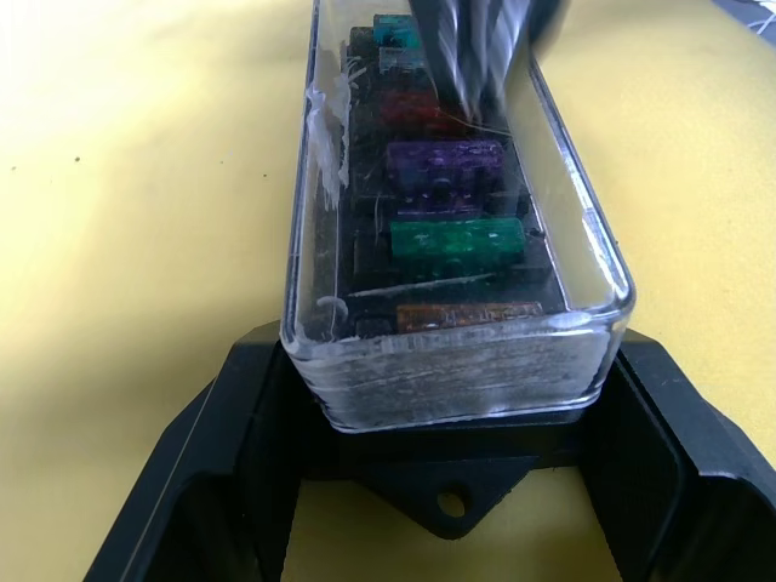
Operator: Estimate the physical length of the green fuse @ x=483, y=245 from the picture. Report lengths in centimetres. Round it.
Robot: I'd guess 2 cm.
